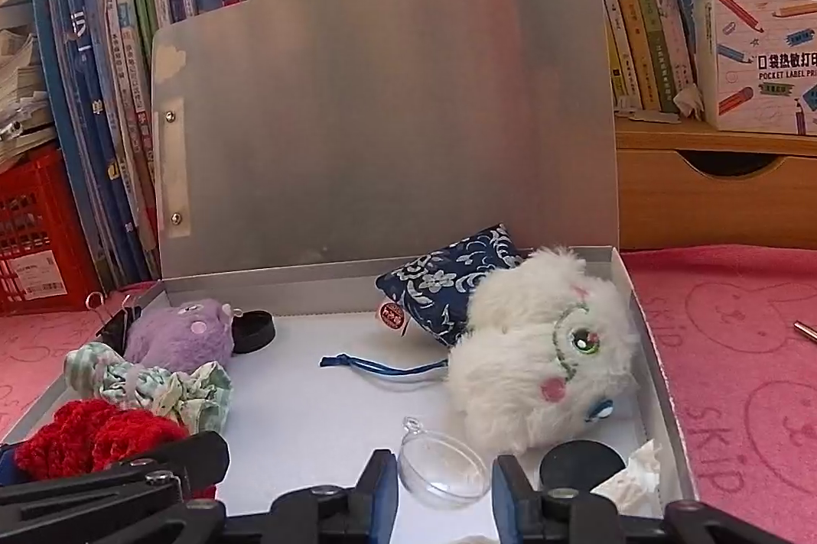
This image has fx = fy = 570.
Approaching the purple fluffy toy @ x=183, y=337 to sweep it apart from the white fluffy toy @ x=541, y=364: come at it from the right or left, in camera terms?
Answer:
right
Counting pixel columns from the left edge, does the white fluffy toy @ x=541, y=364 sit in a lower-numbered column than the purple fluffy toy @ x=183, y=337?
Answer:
no
